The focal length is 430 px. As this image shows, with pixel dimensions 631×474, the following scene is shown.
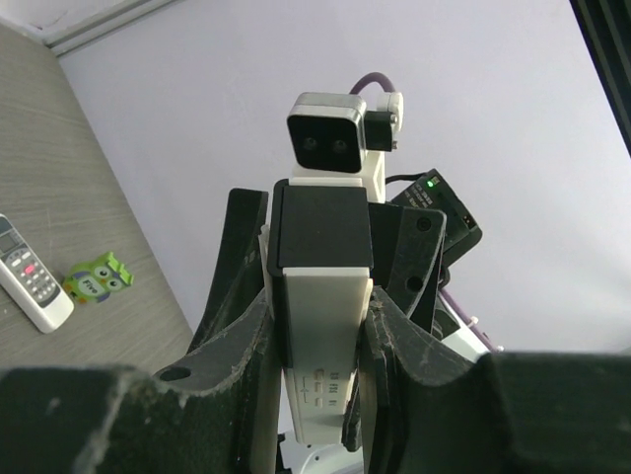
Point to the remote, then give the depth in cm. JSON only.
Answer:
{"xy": [18, 272], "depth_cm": 45.4}

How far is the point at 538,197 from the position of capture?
0.825 metres

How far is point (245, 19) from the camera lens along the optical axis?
31.99 inches

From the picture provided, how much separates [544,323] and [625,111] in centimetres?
202.8

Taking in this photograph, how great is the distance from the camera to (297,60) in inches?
32.10

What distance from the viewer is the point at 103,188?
0.739 meters

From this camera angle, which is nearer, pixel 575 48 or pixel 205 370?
pixel 205 370

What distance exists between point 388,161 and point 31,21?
671 millimetres

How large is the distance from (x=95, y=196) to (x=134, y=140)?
0.179 meters

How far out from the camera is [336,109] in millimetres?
231

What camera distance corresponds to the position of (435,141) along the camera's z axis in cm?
82.1

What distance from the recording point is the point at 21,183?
0.546m

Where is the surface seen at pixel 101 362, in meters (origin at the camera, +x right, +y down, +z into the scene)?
(-0.266, 0.156, 0.539)

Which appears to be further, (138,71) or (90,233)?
(138,71)

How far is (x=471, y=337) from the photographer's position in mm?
404

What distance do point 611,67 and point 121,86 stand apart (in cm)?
249.5

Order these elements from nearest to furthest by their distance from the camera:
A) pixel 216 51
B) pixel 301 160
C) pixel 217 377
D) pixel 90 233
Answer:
1. pixel 217 377
2. pixel 301 160
3. pixel 90 233
4. pixel 216 51

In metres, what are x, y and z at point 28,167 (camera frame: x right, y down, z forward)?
(-0.377, -0.092, 0.574)
